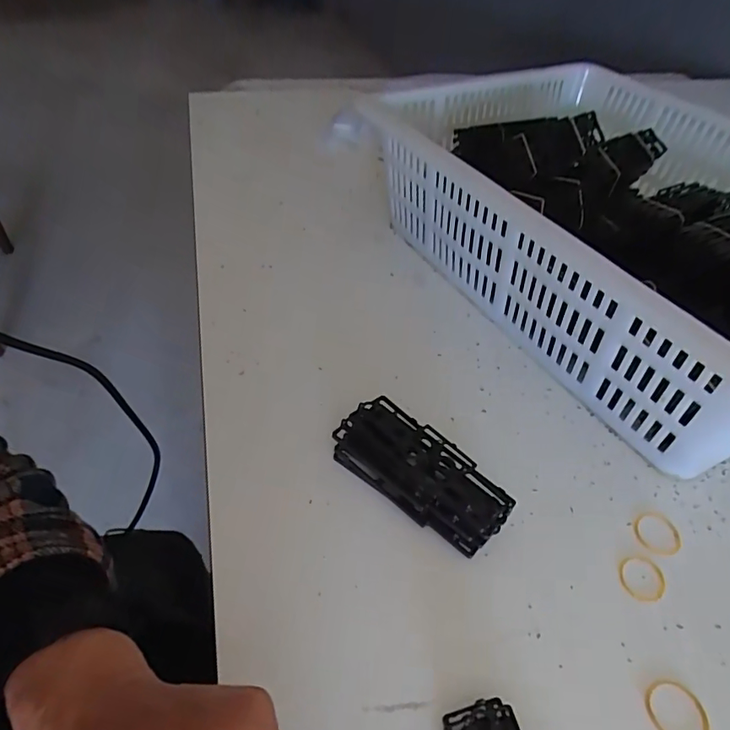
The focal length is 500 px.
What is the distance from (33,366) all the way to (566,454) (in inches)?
57.23

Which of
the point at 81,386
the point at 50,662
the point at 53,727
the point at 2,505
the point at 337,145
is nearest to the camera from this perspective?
the point at 53,727

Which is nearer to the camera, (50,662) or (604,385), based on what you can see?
(50,662)

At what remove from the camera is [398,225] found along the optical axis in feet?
1.936

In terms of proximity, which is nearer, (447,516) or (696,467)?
(447,516)

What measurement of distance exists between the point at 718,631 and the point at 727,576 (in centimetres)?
4.2

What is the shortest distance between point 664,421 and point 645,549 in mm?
91

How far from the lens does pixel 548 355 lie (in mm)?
447

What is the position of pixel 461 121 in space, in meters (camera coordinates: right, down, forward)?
(0.124, -0.313, 0.644)

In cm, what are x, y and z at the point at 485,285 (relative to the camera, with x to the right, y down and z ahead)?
(11.7, -7.7, 48.8)

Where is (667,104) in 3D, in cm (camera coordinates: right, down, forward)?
(37.4, -32.2, 61.9)

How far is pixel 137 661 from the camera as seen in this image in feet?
0.791

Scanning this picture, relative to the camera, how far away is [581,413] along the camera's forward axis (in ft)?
1.416

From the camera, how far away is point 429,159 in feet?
1.470

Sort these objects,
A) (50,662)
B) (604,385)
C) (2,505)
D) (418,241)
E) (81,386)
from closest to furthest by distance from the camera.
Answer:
1. (50,662)
2. (2,505)
3. (604,385)
4. (418,241)
5. (81,386)

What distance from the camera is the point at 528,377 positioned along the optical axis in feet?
1.471

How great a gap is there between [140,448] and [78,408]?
19.9 centimetres

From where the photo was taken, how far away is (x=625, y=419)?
395 mm

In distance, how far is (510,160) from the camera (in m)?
0.535

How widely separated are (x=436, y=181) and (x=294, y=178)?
0.365 metres

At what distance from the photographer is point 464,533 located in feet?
1.062

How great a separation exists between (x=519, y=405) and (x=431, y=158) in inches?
9.04

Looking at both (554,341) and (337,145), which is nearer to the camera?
(554,341)
